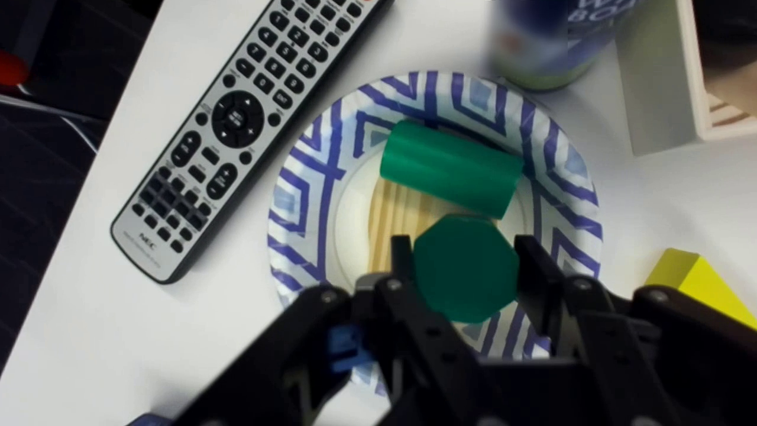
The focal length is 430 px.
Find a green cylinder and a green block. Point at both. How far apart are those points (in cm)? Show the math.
Green cylinder: at (452, 169), depth ≈ 19.8 cm
Green block: at (466, 278), depth ≈ 16.1 cm
Offset across the image ≈ 4.4 cm
Depth offset = 19.8 - 16.1 = 3.7 cm
Straight-line distance = √(offset across the image² + depth offset²) = √(4.4² + 3.7²) = 5.7 cm
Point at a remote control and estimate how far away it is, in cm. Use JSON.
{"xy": [239, 118], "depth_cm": 22.7}
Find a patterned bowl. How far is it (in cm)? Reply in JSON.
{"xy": [301, 225], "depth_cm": 21.6}
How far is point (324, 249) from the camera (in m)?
0.231
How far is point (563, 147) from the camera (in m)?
0.183
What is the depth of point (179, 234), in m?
0.236
